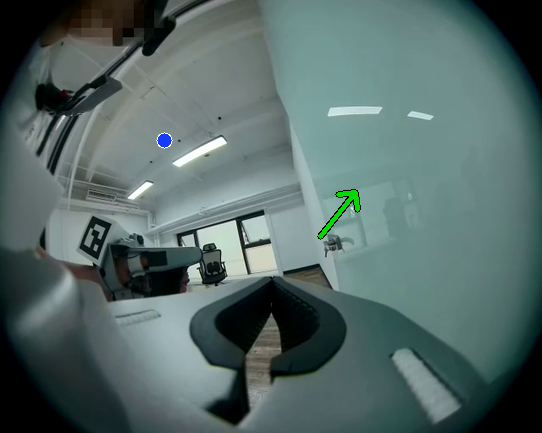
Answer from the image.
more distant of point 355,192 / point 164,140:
Point 164,140.
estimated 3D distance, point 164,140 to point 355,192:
3.14 m.
